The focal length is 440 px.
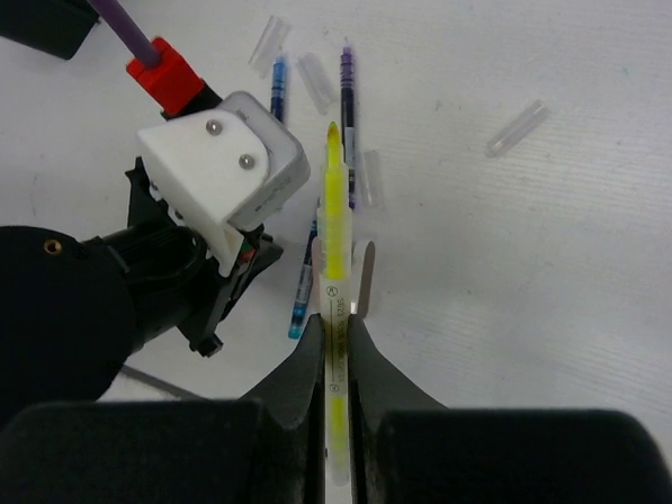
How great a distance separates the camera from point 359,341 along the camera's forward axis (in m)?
0.121

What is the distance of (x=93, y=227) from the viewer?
41.8 cm

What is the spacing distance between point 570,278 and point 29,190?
49.1cm

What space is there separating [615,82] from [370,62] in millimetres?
157

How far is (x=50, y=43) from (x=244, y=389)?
34.6 centimetres

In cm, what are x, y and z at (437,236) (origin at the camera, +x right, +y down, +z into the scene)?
(7.0, -1.0, 30.6)

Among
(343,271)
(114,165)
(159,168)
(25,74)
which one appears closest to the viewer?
(343,271)

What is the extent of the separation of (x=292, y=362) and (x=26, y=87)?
484 millimetres

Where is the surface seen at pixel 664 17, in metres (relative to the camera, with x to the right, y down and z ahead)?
(0.191, -0.137, 0.255)

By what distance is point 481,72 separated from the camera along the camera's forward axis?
0.955 feet

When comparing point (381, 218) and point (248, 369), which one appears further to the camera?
point (248, 369)

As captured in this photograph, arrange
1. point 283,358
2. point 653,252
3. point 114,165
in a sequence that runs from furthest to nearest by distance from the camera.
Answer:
1. point 114,165
2. point 283,358
3. point 653,252

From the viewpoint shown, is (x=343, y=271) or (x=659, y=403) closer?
(x=343, y=271)

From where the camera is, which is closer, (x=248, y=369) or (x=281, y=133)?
(x=281, y=133)

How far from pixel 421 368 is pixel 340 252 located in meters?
0.213

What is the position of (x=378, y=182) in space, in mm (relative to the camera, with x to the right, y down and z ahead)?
(31, -50, 319)

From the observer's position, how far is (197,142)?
169mm

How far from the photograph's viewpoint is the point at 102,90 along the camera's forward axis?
0.405 meters

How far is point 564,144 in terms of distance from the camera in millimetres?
276

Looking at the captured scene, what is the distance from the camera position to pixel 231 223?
171mm

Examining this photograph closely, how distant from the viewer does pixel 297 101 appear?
33.8 centimetres

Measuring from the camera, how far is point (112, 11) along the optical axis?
13.3cm

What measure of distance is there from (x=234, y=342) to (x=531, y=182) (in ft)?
0.841
